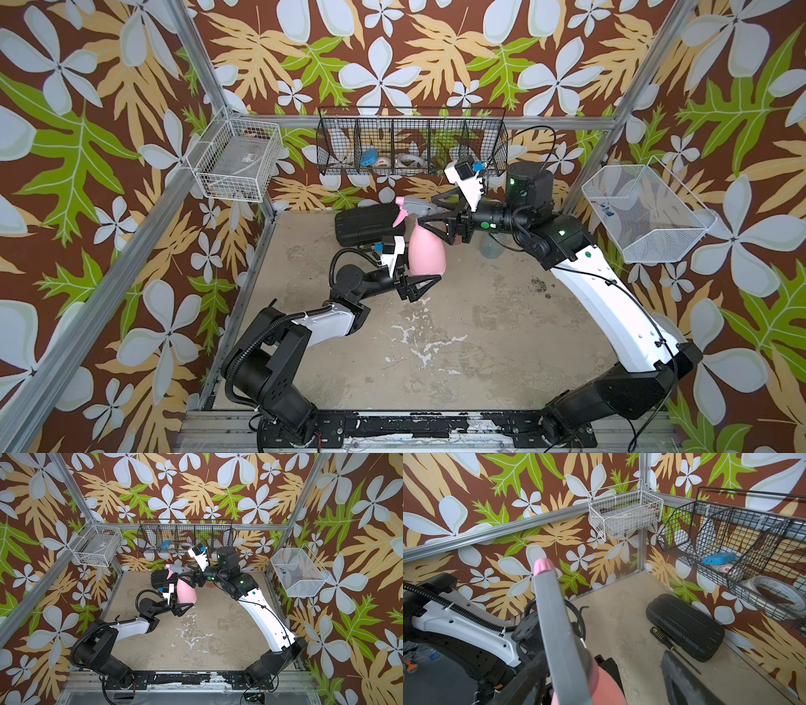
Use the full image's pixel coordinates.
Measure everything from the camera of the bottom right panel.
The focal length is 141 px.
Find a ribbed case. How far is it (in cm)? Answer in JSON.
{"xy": [684, 625], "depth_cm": 50.0}
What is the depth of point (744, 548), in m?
0.389
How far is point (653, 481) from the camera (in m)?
0.608
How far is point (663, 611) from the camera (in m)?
0.555
